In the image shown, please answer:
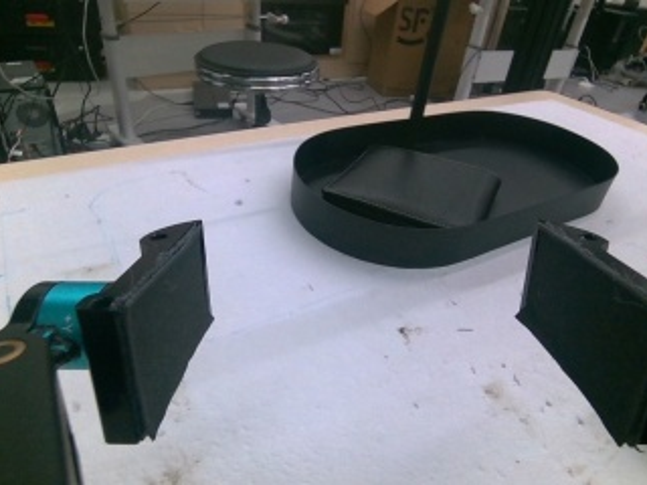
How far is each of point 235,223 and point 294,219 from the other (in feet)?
0.13

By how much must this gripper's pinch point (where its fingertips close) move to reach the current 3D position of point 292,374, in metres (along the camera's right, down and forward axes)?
(-0.025, 0.054, 0.091)

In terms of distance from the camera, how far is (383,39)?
8.270 ft

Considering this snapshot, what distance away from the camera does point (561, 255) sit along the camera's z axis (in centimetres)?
9.0

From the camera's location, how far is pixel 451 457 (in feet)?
0.59

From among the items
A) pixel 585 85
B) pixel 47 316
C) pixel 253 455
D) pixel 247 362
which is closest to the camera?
pixel 47 316

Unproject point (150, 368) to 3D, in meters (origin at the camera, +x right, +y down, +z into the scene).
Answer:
(-0.030, 0.022, 0.076)

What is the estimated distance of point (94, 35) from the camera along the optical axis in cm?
196.5

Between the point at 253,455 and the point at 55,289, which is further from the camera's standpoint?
the point at 253,455

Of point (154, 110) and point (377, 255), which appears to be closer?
point (377, 255)

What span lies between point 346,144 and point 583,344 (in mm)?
309

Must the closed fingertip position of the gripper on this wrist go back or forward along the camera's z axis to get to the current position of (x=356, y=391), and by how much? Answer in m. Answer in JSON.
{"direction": "forward", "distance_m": 0.087}

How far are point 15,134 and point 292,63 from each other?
2.931 feet

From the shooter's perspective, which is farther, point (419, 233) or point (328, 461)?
point (419, 233)

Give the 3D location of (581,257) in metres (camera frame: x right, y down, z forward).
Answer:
(0.050, 0.003, 0.084)

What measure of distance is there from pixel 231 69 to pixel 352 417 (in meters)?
1.00

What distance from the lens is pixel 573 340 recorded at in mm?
86

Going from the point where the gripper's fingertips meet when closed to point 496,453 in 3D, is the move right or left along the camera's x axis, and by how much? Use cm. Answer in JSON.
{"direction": "right", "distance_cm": 6.1}

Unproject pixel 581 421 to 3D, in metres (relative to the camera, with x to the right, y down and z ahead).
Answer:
(0.117, 0.081, 0.197)

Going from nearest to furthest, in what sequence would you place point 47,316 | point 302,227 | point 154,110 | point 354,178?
point 47,316 → point 302,227 → point 354,178 → point 154,110

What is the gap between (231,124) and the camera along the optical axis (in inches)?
79.58

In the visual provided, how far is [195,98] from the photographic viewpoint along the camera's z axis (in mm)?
2189

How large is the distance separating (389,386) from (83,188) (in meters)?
0.26

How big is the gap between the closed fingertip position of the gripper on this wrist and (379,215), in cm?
20.2

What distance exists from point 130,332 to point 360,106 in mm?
2559

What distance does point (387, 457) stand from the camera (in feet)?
0.58

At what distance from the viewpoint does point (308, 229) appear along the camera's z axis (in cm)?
29.6
